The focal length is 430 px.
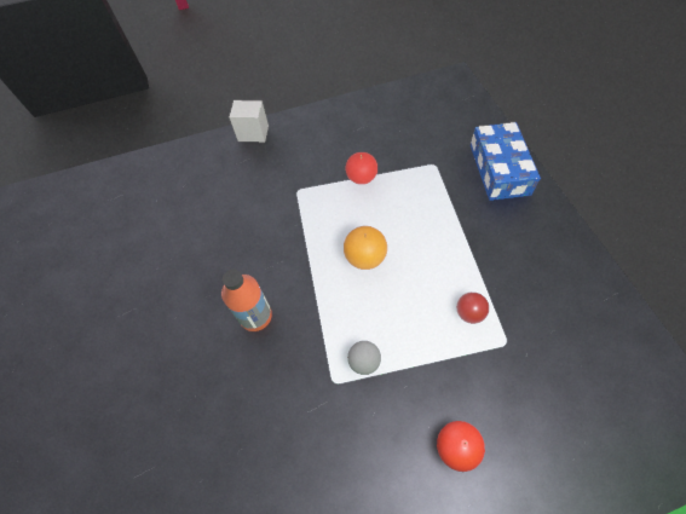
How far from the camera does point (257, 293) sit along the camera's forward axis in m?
0.710

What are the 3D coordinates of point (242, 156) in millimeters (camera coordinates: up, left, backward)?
(232, 231, -1004)

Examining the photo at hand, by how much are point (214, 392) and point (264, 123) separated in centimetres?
59.9

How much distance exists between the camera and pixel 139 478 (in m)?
0.691

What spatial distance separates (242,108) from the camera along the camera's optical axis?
972 mm

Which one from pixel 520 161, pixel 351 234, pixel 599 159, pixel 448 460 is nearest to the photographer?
pixel 448 460

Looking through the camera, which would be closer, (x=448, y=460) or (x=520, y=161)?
(x=448, y=460)

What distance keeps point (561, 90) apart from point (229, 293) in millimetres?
2270

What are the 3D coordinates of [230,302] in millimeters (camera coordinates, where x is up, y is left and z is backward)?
(-73, 179, -698)

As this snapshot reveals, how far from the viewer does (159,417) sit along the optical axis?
0.733 m

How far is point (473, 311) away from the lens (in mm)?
737

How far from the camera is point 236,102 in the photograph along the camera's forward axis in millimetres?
982

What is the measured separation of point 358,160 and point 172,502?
681 mm

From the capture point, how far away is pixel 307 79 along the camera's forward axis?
2.396 m

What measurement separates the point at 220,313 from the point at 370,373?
303 mm

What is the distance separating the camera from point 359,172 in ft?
2.937

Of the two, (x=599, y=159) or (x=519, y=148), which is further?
(x=599, y=159)

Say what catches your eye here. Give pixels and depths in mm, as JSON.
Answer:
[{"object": "ball", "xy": [472, 307], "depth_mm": 737}, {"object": "box", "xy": [249, 120], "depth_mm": 965}]
